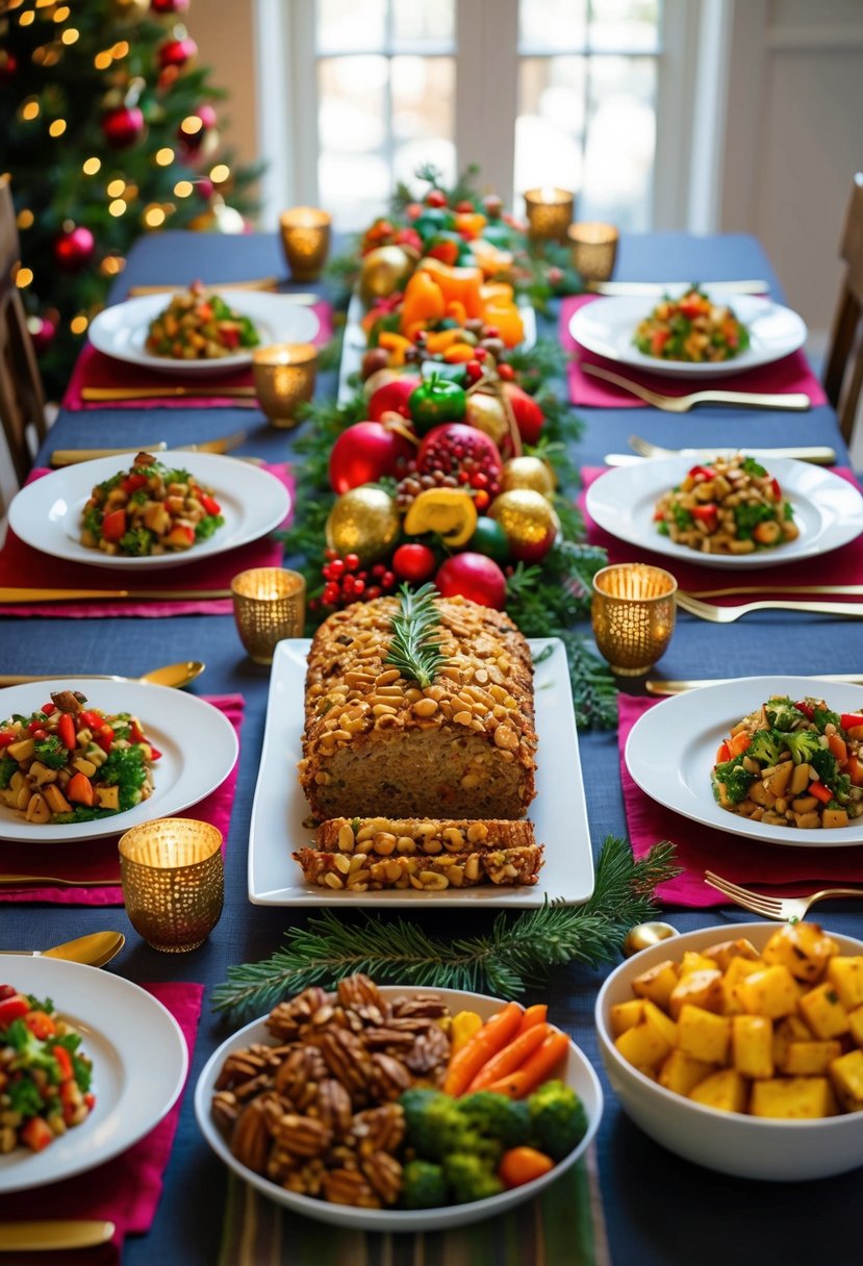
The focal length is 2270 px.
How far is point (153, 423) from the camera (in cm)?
241.7
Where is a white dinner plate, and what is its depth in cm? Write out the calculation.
Pixel: (397, 1217)
Edges: (206, 1137), (598, 1125)
Size in the image = √((598 - 206)² + (1137 - 1125)²) = 392 px
Real size ≈ 22.6 cm
Distance = focal length · real size / size in the image = 2270 · 22.6 / 392 = 130.9 cm
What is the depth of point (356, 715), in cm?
164.5
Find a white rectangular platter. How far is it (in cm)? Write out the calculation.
Pixel: (544, 810)
Edges: (253, 803), (582, 798)
Size in the image = √((582 - 253)² + (803 - 798)²) = 329 px
Real size ≈ 24.2 cm
Distance = focal length · real size / size in the image = 2270 · 24.2 / 329 = 167.0 cm
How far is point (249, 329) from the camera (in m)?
2.554
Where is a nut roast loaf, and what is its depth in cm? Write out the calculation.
Pixel: (417, 722)
Edges: (306, 722), (532, 716)
Size in the image = √((532 - 306)² + (722 - 716)²) = 226 px
Real size ≈ 16.5 cm
Distance = focal length · real size / size in the image = 2270 · 16.5 / 226 = 165.7 cm
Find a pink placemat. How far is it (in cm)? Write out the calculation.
Pixel: (141, 376)
Edges: (65, 394), (328, 340)
Size in the image = √((328 - 65)² + (394 - 340)²) = 268 px
Real size ≈ 29.9 cm
Distance = focal length · real size / size in the image = 2270 · 29.9 / 268 = 253.3 cm
